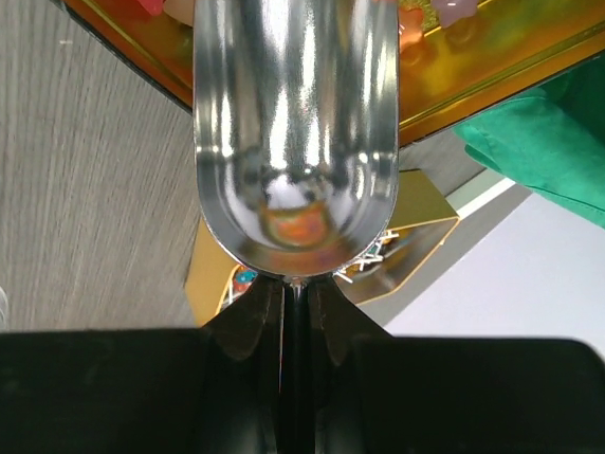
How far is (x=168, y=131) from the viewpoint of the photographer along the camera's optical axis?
7.71 inches

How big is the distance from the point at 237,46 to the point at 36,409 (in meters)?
0.096

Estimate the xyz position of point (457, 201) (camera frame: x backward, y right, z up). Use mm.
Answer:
(-392, 148, 24)

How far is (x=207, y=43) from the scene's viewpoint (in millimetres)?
106

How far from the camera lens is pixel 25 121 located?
16.1cm

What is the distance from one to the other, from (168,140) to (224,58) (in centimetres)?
10.3

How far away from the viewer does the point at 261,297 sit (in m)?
0.102

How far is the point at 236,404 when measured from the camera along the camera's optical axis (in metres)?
0.053

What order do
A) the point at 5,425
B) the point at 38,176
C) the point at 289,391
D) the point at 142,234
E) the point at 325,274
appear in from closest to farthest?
the point at 5,425, the point at 289,391, the point at 325,274, the point at 38,176, the point at 142,234

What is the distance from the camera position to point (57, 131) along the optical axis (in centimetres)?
17.0

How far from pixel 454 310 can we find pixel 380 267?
268 millimetres

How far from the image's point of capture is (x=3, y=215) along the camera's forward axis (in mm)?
190

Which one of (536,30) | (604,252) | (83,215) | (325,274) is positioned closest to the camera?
(325,274)

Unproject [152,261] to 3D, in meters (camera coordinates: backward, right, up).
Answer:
(-0.270, -0.097, -0.023)

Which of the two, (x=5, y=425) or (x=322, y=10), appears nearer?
(x=5, y=425)

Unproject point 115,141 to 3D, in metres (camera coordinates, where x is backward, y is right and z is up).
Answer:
(-0.186, -0.084, 0.039)

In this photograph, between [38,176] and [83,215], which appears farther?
[83,215]

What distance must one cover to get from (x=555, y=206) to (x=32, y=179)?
1.743ft

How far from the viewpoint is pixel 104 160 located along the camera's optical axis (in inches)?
7.55

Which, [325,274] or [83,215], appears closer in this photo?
[325,274]

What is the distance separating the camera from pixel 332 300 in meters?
0.100

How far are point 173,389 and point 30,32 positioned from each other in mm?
153

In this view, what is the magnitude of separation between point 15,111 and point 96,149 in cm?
3.5
